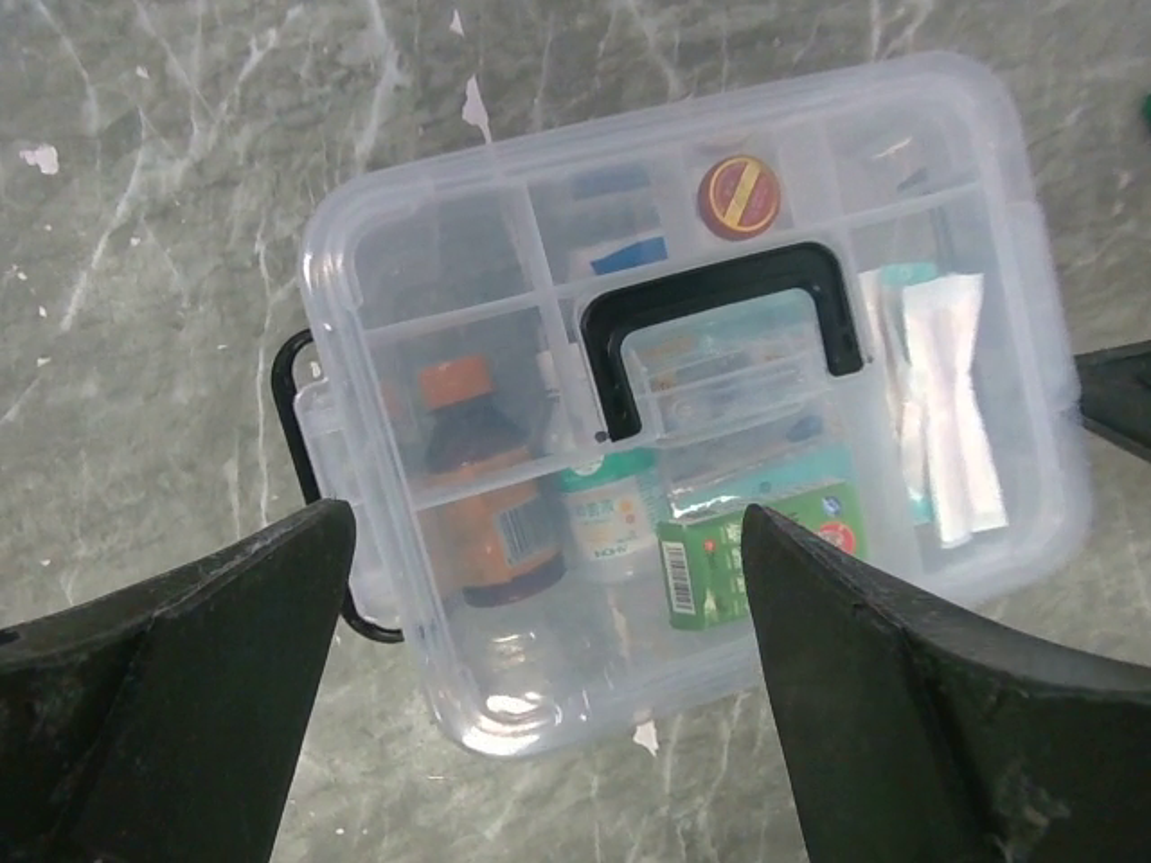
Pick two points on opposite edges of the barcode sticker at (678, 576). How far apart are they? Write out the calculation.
True size ≈ 2.1 cm
Edges: (673, 544), (684, 613)
Size in pixels = √((684 − 673)² + (613 − 544)²) = 70 px
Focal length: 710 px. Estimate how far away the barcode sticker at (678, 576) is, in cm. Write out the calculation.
Depth = focal length × true size / size in pixels = 710 × 2.1 / 70 = 21.3 cm
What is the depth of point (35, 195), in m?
0.285
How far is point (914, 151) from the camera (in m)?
0.208
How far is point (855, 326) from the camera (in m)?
0.204
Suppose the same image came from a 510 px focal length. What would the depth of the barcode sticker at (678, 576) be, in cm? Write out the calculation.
Depth = focal length × true size / size in pixels = 510 × 2.1 / 70 = 15.3 cm
